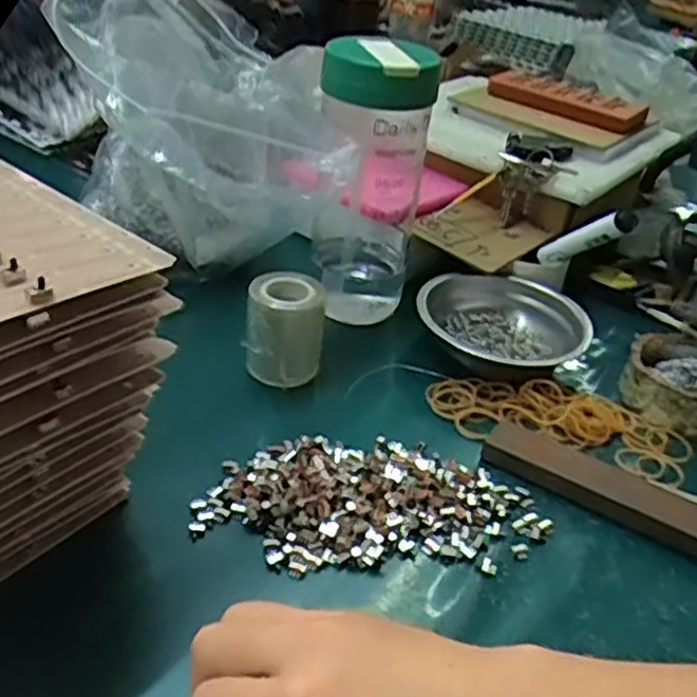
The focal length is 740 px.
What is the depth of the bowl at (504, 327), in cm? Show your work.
Opposite edges: (418, 314), (593, 326)
Actual size across the view ≈ 13.4 cm
Size in the image = √((593 − 418)² + (326 − 314)²) = 175 px
Distance from the camera = focal length × actual size ÷ size in the image = 740 × 13.4 ÷ 175 = 56.7 cm
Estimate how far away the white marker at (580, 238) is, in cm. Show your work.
Opposite edges: (537, 262), (636, 215)
Actual size across the view ≈ 8.7 cm
Size in the image = √((636 − 537)² + (262 − 215)²) = 110 px
Distance from the camera = focal length × actual size ÷ size in the image = 740 × 8.7 ÷ 110 = 58.5 cm
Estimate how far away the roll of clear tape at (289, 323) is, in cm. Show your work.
Opposite edges: (284, 271), (284, 388)
Actual size across the view ≈ 8.1 cm
Size in the image = 388 − 271 = 117 px
Distance from the camera = focal length × actual size ÷ size in the image = 740 × 8.1 ÷ 117 = 51.2 cm
